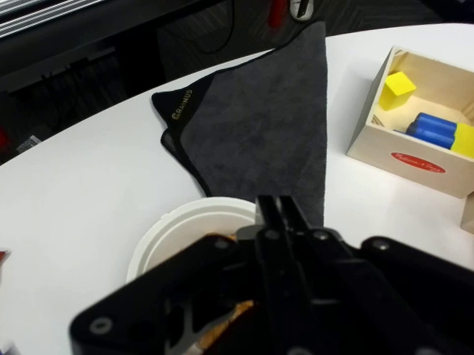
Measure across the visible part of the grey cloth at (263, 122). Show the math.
Actual size ≈ 19.0 cm
Opposite edges: (166, 122), (325, 123)
Size in the image = sqrt((325 - 166)^2 + (123 - 122)^2) = 159 px
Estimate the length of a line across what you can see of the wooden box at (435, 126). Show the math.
Actual size ≈ 14.4 cm
Opposite edges: (417, 182), (455, 66)
Size in the image = sqrt((455 - 417)^2 + (182 - 66)^2) = 122 px
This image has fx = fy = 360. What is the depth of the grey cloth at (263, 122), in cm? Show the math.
Distance = focal length * actual size / size in the image = 360 * 19.0 / 159 = 43.0 cm
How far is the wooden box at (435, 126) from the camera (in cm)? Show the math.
Distance = focal length * actual size / size in the image = 360 * 14.4 / 122 = 42.5 cm
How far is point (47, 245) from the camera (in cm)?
37.2
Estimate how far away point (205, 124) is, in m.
0.437
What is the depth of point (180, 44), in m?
1.568
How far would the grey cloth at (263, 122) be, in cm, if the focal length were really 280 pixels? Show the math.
Distance = focal length * actual size / size in the image = 280 * 19.0 / 159 = 33.5 cm
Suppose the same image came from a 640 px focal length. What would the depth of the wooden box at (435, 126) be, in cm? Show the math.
Distance = focal length * actual size / size in the image = 640 * 14.4 / 122 = 75.5 cm
